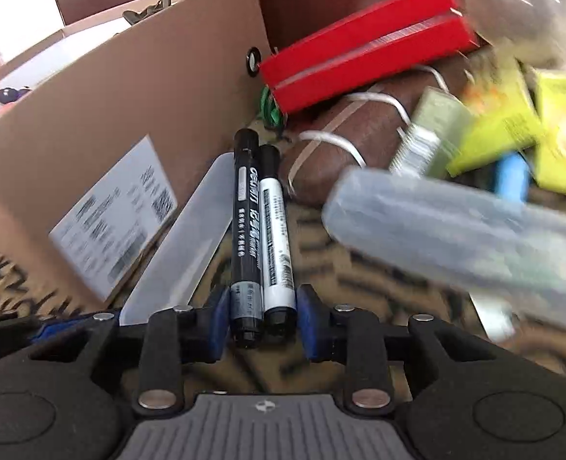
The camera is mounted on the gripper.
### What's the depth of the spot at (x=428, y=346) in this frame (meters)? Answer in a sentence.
From the lens, the spot at (x=428, y=346) is about 0.076 meters away.

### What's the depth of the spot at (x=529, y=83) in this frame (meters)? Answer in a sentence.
From the lens, the spot at (x=529, y=83) is about 0.165 meters away.

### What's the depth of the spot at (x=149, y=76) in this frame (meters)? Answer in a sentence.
From the lens, the spot at (x=149, y=76) is about 0.183 meters away.

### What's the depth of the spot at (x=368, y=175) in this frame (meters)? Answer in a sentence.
From the lens, the spot at (x=368, y=175) is about 0.160 meters away.

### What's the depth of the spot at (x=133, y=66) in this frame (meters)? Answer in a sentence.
From the lens, the spot at (x=133, y=66) is about 0.171 meters away.

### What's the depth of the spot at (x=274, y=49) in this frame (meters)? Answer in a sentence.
From the lens, the spot at (x=274, y=49) is about 0.315 meters away.

